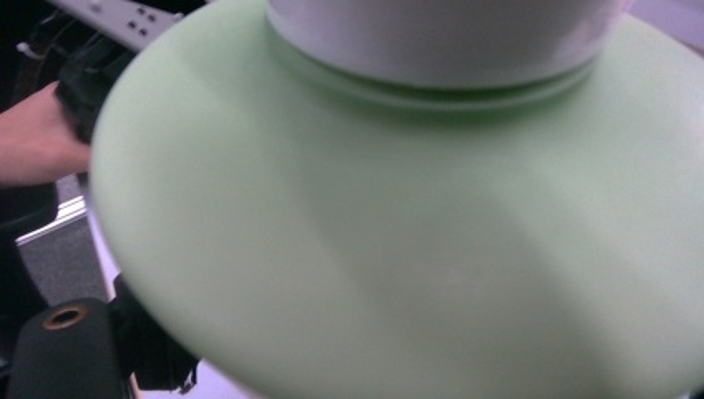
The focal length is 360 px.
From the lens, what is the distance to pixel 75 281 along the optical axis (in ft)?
3.664

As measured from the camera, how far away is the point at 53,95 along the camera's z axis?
252mm

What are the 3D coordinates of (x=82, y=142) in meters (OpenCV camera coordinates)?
(-0.198, -0.043, 0.264)

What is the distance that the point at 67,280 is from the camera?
1.118m

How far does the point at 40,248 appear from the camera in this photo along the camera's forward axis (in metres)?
1.168

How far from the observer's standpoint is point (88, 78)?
0.797 ft

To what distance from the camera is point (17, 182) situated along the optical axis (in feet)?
0.914

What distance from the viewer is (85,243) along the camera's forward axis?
1183mm

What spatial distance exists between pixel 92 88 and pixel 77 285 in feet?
3.767

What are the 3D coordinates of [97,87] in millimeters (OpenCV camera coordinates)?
(-174, -78, 246)

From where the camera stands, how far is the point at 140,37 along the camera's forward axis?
24.3 cm
